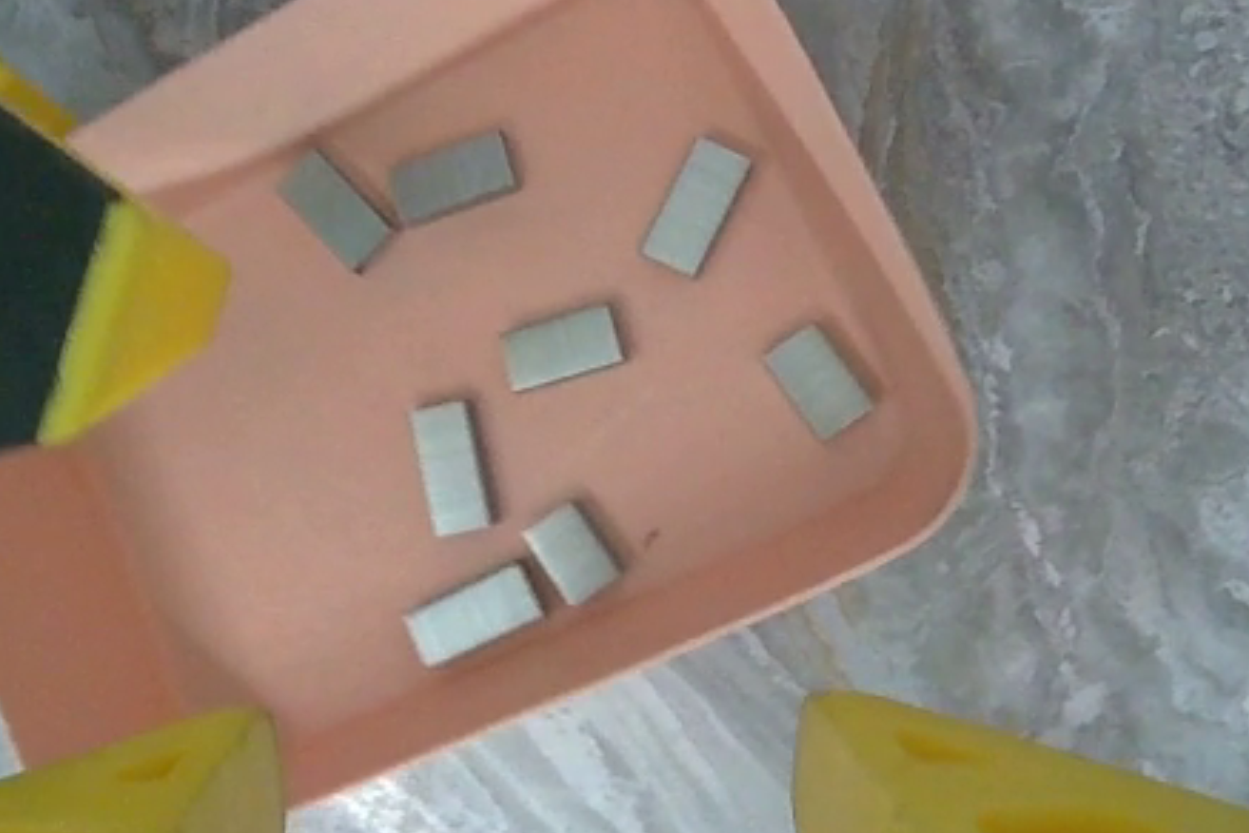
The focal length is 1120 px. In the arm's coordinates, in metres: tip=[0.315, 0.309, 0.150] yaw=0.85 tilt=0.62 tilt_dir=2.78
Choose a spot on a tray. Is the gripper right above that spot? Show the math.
Tray: pixel (226, 546)
Where the gripper would land: (687, 605)
Error right in the image ≈ -0.102 m
Error up in the image ≈ 0.010 m
Image right, in the arm's axes = (cos(yaw), sin(yaw)) = (cos(0.85), sin(0.85)) = (0.660, 0.751)
Image up, in the arm's axes = (-sin(yaw), cos(yaw)) = (-0.751, 0.660)
Move = error right · image right + error up · image up = -0.102 · (0.660, 0.751) + 0.010 · (-0.751, 0.660) = (-0.075, -0.070) m
New position = tip + move = (0.315, 0.309) + (-0.075, -0.070) = (0.240, 0.239) m
Distance to move = √((-0.075)² + (-0.070)²) = 0.103 m
Lined up (within 0.02 m)? 0.103 ≥ 0.02, so no
